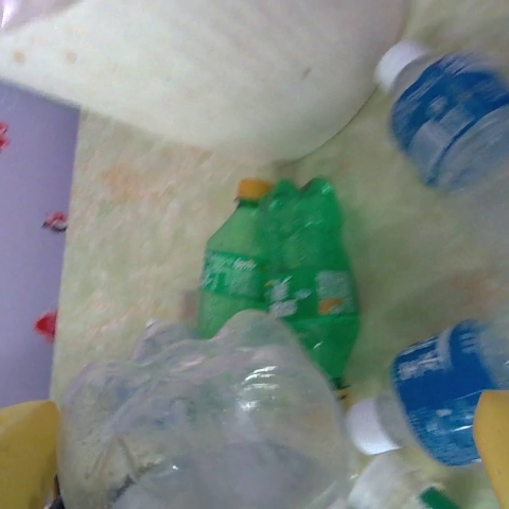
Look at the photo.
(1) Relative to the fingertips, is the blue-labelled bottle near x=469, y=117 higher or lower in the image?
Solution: In the image, the blue-labelled bottle near x=469, y=117 appears higher than the fingertips.
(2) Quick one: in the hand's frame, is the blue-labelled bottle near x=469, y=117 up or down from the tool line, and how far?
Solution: Shift 5 centimeters up.
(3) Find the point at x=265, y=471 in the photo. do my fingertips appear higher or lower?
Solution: In the photo, the fingertips appear higher than the point at x=265, y=471.
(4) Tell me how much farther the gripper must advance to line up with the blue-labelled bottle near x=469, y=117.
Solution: 14 centimeters or so.
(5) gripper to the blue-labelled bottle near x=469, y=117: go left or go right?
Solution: Right!
